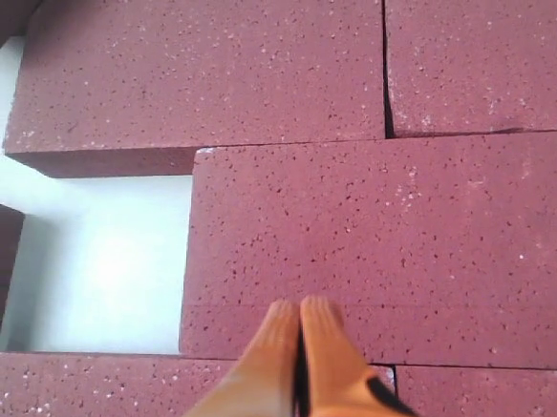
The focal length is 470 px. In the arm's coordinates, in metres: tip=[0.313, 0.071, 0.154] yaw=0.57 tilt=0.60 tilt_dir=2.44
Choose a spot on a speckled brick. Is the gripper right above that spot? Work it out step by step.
Speckled brick: at (461, 248)
Going straight down, the gripper lands at: (346, 324)
Offset right in the image ~ 0.059 m
Offset up in the image ~ 0.038 m
Image right, in the arm's axes = (cos(yaw), sin(yaw)) = (cos(0.57), sin(0.57)) = (0.842, 0.540)
Image up, in the arm's axes = (-sin(yaw), cos(yaw)) = (-0.540, 0.842)
Move = offset right * image right + offset up * image up = 0.059 * (0.842, 0.540) + 0.038 * (-0.540, 0.842) = (0.029, 0.064) m
Goal = tip + move = (0.313, 0.071) + (0.029, 0.064) = (0.342, 0.135) m
Length of the move = sqrt(0.029**2 + 0.064**2) = 0.070 m
Lined up (within 0.02 m)? 0.070 >= 0.02, so no
